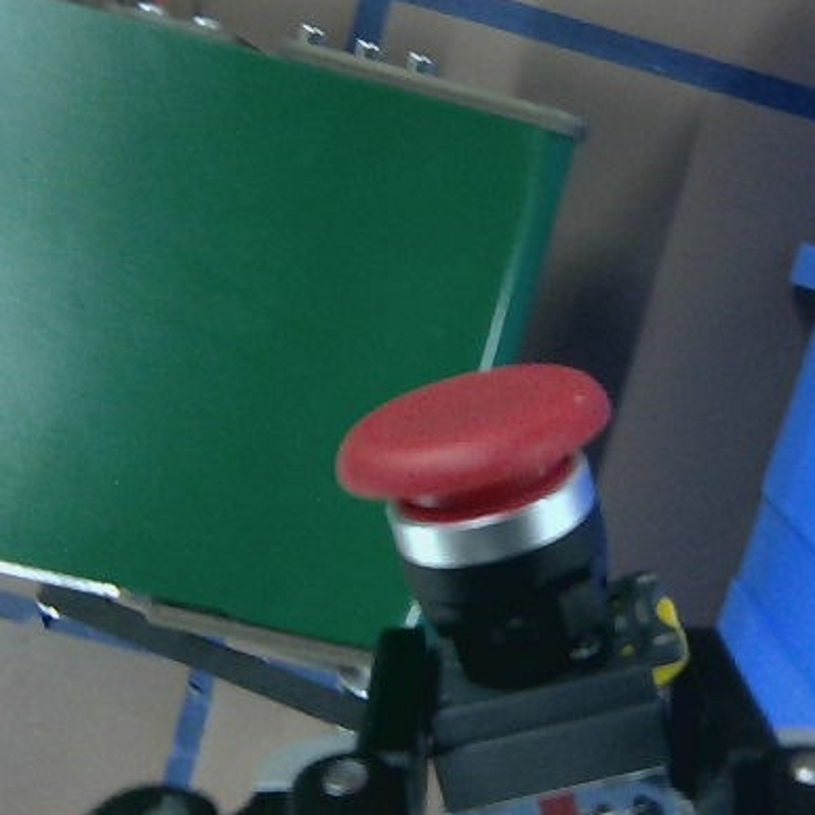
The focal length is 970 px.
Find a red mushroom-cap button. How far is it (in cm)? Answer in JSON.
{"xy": [493, 432], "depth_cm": 13.5}
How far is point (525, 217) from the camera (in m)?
0.25
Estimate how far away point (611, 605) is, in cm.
15.0
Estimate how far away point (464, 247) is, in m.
0.25
